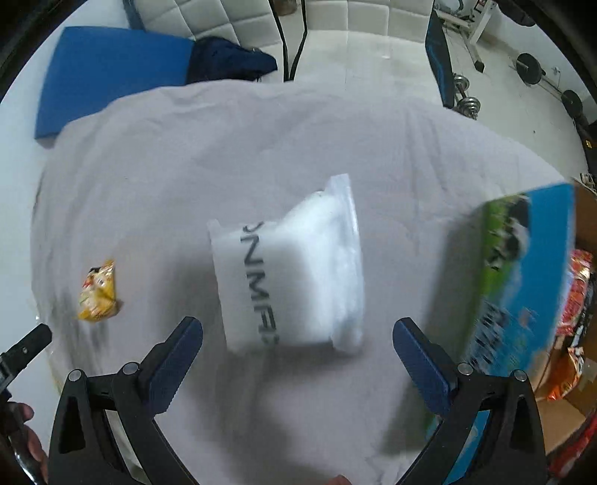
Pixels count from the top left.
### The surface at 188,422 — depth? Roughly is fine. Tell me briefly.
Somewhere near 20 cm.

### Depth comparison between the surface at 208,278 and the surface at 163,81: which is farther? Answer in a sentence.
It's the surface at 163,81.

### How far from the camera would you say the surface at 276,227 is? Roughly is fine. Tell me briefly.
Somewhere near 14 cm.

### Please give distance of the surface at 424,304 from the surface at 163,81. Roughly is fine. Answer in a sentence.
I get 70 cm.

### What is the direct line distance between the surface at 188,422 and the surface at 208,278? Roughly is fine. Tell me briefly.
Roughly 19 cm in a straight line.

